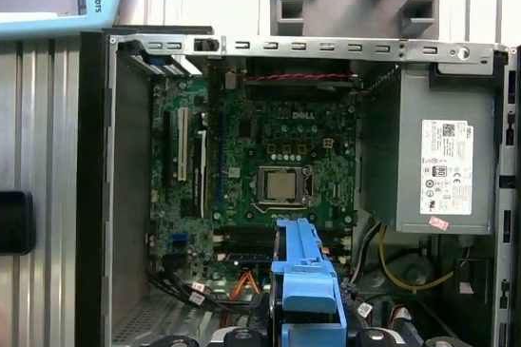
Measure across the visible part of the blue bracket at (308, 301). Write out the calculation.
True size: about 2.1 cm
Opposite edges: (282, 304), (340, 299)
Size in the image = sqrt((340 - 282)^2 + (304 - 299)^2) = 58 px
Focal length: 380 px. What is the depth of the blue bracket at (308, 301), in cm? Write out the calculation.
Distance from the camera = focal length * true size / size in the image = 380 * 2.1 / 58 = 13.8 cm
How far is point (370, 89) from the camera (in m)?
0.417
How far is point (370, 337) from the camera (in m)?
0.109
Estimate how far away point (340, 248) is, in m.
0.442
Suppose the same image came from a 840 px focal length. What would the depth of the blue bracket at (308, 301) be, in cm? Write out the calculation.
Distance from the camera = focal length * true size / size in the image = 840 * 2.1 / 58 = 30.4 cm
